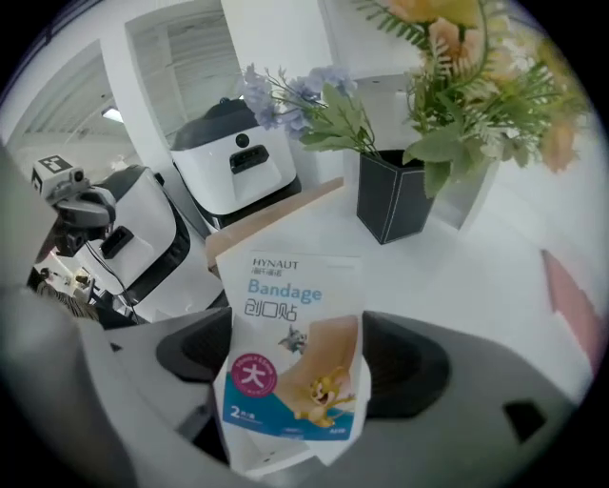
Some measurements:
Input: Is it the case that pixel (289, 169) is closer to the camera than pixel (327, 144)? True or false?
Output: false
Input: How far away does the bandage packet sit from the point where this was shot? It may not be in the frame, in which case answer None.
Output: That's 7.2 cm.
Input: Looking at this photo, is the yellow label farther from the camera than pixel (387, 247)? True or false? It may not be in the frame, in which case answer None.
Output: None
